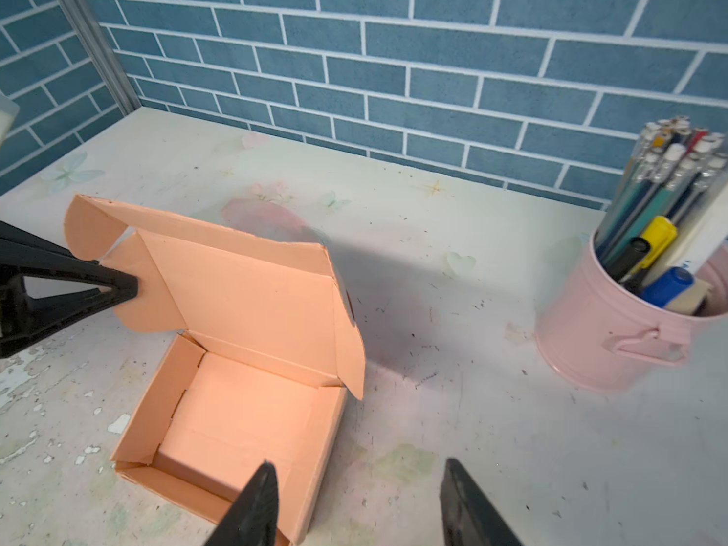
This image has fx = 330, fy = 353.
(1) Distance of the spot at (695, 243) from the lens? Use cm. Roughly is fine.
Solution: 21 cm
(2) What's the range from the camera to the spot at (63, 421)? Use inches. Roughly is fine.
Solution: 12 in
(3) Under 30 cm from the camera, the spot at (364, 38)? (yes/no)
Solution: No
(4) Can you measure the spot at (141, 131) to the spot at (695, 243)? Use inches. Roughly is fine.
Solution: 32 in
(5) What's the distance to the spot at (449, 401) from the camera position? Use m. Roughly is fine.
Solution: 0.30 m
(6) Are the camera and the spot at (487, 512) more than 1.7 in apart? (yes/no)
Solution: Yes
